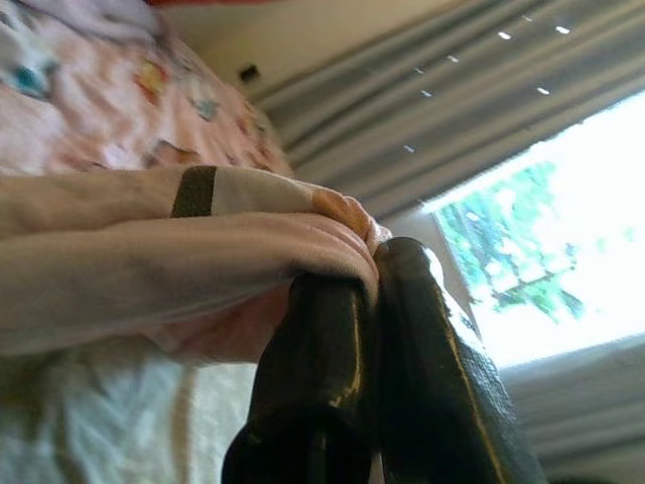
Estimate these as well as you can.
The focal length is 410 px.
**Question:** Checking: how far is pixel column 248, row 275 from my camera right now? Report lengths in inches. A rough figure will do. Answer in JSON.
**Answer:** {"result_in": 3}

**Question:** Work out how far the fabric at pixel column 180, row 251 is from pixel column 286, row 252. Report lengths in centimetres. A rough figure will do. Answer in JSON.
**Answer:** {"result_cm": 2}

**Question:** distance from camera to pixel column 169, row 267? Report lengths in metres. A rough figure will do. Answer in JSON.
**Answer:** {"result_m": 0.08}

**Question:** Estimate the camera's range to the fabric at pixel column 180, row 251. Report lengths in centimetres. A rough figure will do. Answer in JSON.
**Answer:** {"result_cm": 8}

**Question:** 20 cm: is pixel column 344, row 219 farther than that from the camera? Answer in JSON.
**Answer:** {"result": false}

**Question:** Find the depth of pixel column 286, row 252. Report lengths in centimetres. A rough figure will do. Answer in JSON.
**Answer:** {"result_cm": 7}

